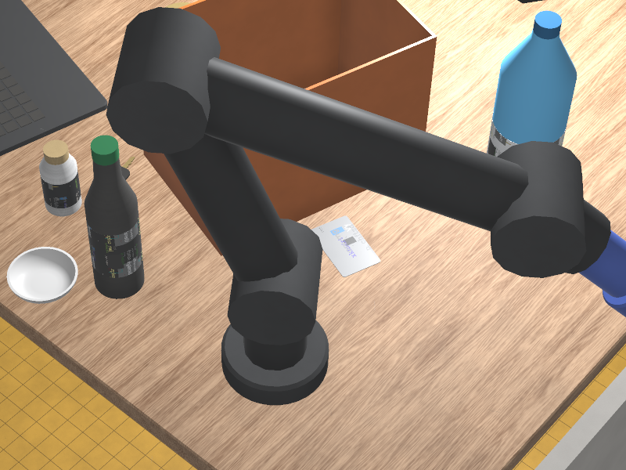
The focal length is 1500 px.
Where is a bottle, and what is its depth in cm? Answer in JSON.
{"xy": [113, 225], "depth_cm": 168.5}
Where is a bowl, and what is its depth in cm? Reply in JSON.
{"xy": [42, 275], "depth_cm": 180.1}
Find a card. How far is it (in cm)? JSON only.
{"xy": [346, 246], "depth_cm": 184.8}
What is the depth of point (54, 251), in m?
1.806
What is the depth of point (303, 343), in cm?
167.1
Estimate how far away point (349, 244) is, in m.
1.849
